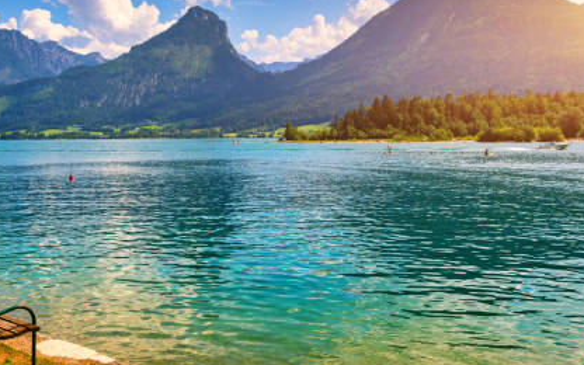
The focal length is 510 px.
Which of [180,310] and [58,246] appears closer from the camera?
[180,310]

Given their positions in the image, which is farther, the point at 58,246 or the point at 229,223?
the point at 229,223

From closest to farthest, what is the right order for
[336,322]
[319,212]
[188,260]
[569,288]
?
[336,322], [569,288], [188,260], [319,212]

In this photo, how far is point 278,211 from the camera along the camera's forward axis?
46255 millimetres

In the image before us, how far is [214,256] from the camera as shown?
92.8ft

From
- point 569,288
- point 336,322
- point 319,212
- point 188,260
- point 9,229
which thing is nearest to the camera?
point 336,322

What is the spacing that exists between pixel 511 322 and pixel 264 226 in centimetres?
2213

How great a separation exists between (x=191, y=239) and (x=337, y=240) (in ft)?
31.3

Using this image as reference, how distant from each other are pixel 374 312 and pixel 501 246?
1557cm

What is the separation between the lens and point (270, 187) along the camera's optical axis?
225 feet

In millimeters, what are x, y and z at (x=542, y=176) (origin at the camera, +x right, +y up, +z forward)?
(38945, 1119, 83328)

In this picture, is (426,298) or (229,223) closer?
(426,298)

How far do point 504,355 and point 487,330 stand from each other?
2.02 m

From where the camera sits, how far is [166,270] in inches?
976

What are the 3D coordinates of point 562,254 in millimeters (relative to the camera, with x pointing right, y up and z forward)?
(14596, -3882, 29352)

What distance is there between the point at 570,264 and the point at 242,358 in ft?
64.8

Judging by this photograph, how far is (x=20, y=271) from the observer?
24173 millimetres

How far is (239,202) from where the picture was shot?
52577mm

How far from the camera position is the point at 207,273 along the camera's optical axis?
960 inches

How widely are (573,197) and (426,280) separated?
4097 cm

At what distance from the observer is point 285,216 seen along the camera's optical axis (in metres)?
43.0

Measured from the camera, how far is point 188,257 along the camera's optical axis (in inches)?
1098

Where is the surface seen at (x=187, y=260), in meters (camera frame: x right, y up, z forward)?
(-5.68, -4.21, 27.17)
